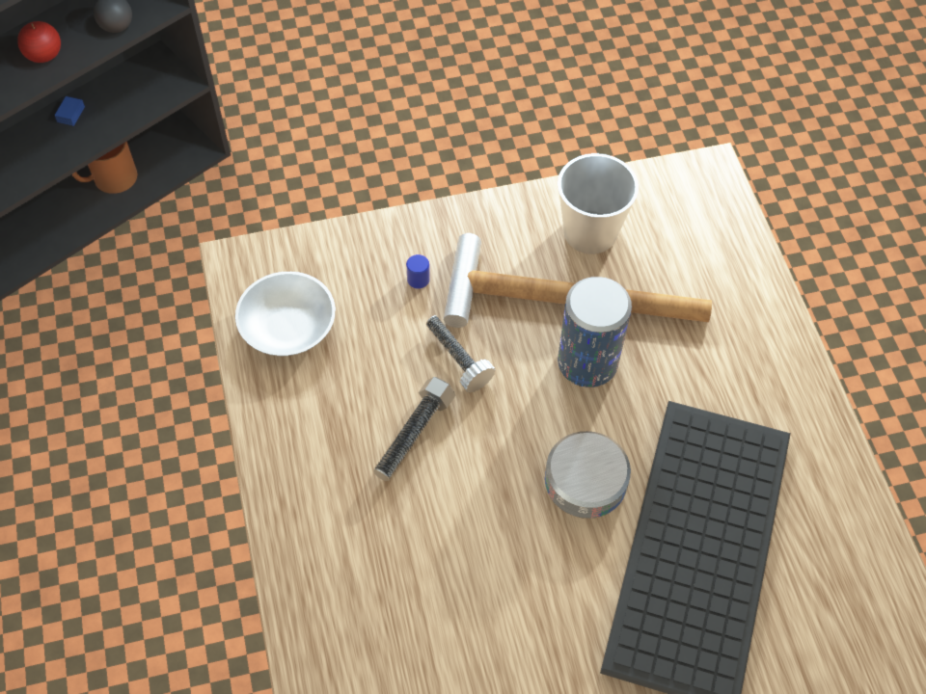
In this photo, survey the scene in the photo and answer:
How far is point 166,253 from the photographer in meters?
2.52

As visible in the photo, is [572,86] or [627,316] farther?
[572,86]

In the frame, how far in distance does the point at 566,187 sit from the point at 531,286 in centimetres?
12.4

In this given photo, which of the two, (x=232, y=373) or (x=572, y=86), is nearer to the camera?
(x=232, y=373)

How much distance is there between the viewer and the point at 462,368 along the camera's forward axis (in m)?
1.31

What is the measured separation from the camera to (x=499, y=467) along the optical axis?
1273 mm

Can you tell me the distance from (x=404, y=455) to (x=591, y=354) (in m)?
0.22

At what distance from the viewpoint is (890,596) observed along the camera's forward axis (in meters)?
1.20

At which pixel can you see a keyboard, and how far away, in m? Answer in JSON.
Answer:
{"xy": [697, 555], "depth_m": 1.210}

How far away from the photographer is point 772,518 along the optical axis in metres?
1.23

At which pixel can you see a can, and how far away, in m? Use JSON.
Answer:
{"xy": [586, 474], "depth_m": 1.231}

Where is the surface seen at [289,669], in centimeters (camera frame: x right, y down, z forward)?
(-16.4, 30.5, 116.3)

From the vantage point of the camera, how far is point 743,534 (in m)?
1.22

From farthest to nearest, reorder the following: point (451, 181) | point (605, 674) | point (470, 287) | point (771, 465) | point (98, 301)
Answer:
1. point (451, 181)
2. point (98, 301)
3. point (470, 287)
4. point (771, 465)
5. point (605, 674)

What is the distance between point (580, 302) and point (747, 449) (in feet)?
0.77

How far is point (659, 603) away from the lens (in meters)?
1.18

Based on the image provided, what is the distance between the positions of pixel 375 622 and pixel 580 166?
0.55m

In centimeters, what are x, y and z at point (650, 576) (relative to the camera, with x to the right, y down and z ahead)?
(18.3, 22.4, 119.8)

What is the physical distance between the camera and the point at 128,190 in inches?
101.82
